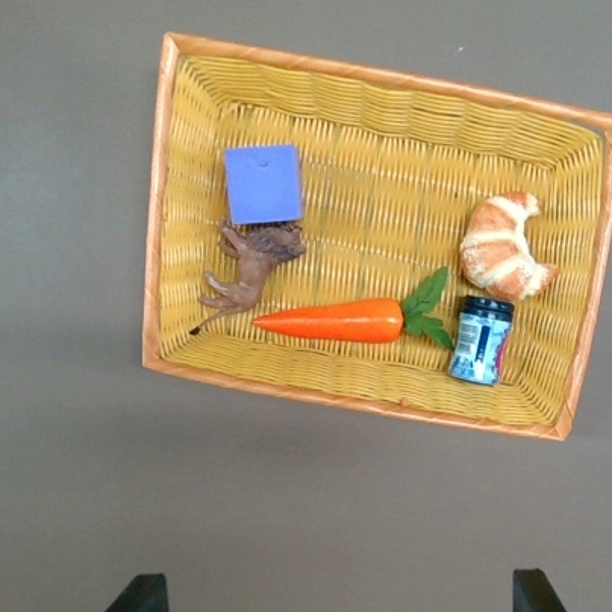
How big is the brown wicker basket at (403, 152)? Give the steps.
Actual size ≈ 39.5 cm
Opposite edges: (150, 202), (602, 279)
Size in the image = sqrt((602 - 150)^2 + (279 - 202)^2) = 459 px
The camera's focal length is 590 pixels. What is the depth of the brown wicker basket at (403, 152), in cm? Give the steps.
Depth = focal length * actual size / size in the image = 590 * 39.5 / 459 = 50.8 cm
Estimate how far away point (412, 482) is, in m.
0.60
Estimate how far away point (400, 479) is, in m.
0.60
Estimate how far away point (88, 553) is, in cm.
60.1
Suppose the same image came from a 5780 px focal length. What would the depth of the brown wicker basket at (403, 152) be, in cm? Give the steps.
Depth = focal length * actual size / size in the image = 5780 * 39.5 / 459 = 497.4 cm
